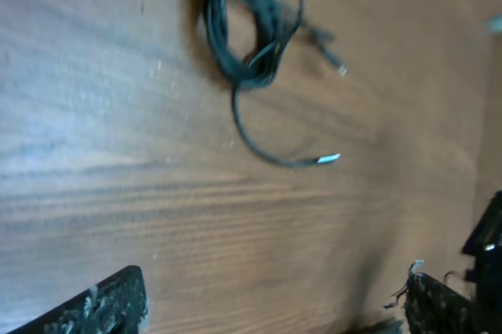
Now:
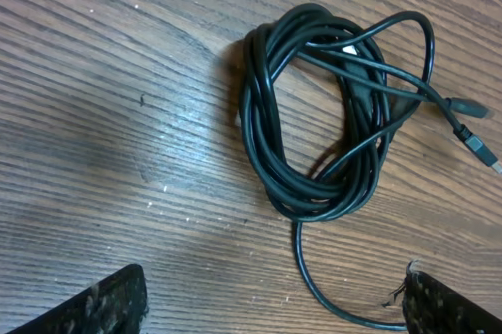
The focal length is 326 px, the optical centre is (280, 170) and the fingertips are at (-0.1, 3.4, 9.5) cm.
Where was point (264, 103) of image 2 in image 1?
[219, 10]
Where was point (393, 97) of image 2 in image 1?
[284, 23]
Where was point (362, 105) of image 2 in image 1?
[267, 26]
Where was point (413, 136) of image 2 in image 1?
[296, 53]
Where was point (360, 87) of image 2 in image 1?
[266, 14]
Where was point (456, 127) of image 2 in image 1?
[319, 44]
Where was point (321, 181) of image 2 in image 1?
[247, 69]
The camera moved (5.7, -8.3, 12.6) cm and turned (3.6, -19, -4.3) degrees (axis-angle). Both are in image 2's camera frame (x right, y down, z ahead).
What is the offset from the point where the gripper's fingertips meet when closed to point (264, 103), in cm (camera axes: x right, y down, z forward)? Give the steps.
Match in image 1: (219, 10)
Lens distortion: small
Corrected for the turn = (219, 10) rotated by (-3.6, 19, 4.3) degrees = (339, 35)
Parallax in x = 339 - 264 = 75 px
Pixels from centre = 339 - 280 = 59 px
Depth = (focal length * move right - pixels from centre * move ahead) / parallax = (326 * 5.7 - 59 * 12.6) / 75 = (1858.2 - 743.4) / 75 = 1114.8 / 75 = 14.9 cm
Right of the camera = (x - centre x) * depth / focal length = (264 - 280) * 14.9 / 326 = -0.7 cm
Down from the camera = (y - centre y) * depth / focal length = (103 - 170) * 14.9 / 326 = -3.1 cm
From the fingertips = (right, down, depth) - fingertips = (-0.7, -3.1, 14.9) - (-0.1, 3.4, 9.5) = (-0.6, -6.5, 5.4) cm
Would closing now pinch that exact spot? no
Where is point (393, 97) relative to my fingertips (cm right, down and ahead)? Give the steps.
Match in image 1: (284, 23)
Lens distortion: small
Corrected for the turn = (284, 23) rotated by (-3.6, 19, 4.3) degrees = (406, 43)
Parallax in y = 43 - 97 = -54 px
Pixels from centre = 43 - 170 = -127 px
Depth = (focal length * move down - pixels from centre * move ahead) / parallax = (326 * (-8.3) - (-127) * 12.6) / (-54) = (-2705.8 - (-1600.2)) / (-54) = -1105.6 / (-54) = 20.5 cm
Right of the camera = (x - centre x) * depth / focal length = (393 - 280) * 20.5 / 326 = 7.1 cm
Down from the camera = (y - centre y) * depth / focal length = (97 - 170) * 20.5 / 326 = -4.6 cm
From the fingertips = (right, down, depth) - fingertips = (7.1, -4.6, 20.5) - (-0.1, 3.4, 9.5) = (7.2, -8.0, 11.0) cm
Would closing now pinch that exact spot? no
